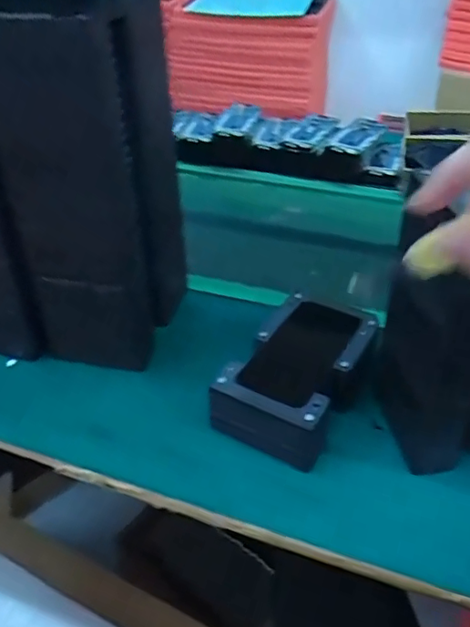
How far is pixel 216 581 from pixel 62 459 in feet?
1.928

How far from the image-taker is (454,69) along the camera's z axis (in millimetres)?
1998

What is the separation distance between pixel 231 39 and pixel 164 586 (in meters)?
1.682

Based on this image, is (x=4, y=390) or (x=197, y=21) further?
(x=197, y=21)

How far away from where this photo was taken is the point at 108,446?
0.547 m

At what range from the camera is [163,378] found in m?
0.622

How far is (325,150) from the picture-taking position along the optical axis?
3.394 feet

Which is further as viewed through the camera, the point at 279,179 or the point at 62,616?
the point at 279,179

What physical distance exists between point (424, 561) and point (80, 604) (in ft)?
1.616

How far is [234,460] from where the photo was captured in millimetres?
533

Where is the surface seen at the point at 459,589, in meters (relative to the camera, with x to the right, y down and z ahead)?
(0.174, 0.213, 0.423)

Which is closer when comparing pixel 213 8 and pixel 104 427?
pixel 104 427

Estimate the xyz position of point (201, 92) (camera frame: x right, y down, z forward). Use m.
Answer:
(-0.134, -0.886, 2.127)

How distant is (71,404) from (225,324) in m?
0.213

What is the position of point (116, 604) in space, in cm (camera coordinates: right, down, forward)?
(-15.5, 37.9, 73.0)

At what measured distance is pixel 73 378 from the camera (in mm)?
618

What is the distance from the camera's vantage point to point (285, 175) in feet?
3.526

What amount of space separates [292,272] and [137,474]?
0.388 meters

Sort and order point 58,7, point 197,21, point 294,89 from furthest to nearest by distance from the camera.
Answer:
point 294,89, point 197,21, point 58,7

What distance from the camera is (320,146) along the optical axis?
3.411ft

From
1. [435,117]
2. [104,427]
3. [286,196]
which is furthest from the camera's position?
[435,117]

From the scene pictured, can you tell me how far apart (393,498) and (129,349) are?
1.073 feet

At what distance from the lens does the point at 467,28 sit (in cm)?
174.5
